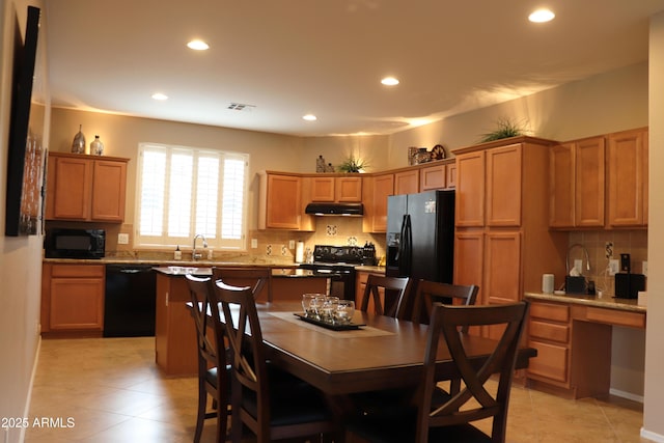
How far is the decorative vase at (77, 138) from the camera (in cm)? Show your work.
Endpoints: (81, 124), (78, 154)
True size ≈ 36.5 cm
Size in the image = √((81 − 78)² + (154 − 124)²) = 30 px
Focal length ≈ 540 px
Depth = focal length × true size ÷ size in the image = 540 × 36.5 ÷ 30 = 657.0 cm
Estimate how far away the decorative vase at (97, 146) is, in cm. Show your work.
Endpoints: (97, 134), (96, 155)
True size ≈ 26.3 cm
Size in the image = √((97 − 96)² + (155 − 134)²) = 21 px
Depth = focal length × true size ÷ size in the image = 540 × 26.3 ÷ 21 = 676.3 cm
